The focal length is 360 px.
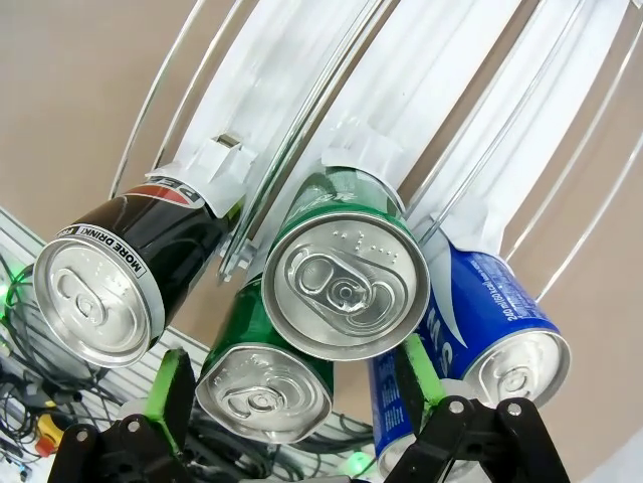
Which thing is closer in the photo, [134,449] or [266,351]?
[134,449]

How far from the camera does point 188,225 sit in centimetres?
14.3

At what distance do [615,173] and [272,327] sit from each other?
287mm

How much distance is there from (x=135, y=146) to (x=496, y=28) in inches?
10.17

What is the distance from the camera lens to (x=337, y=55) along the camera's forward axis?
0.198 meters

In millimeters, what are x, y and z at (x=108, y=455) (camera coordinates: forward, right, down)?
(76, -58, 56)

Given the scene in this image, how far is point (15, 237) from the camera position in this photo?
41.8 centimetres

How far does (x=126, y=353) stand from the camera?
0.367ft

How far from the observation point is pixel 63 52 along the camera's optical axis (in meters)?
0.200

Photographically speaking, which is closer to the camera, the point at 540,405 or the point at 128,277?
the point at 128,277

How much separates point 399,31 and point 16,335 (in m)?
0.678

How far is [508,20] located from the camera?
0.595 feet

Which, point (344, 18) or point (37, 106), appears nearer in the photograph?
point (344, 18)

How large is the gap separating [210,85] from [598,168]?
289 millimetres

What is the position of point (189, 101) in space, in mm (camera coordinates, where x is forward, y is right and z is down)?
(217, -88, -98)

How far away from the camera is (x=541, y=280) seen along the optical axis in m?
0.259

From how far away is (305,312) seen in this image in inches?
4.35
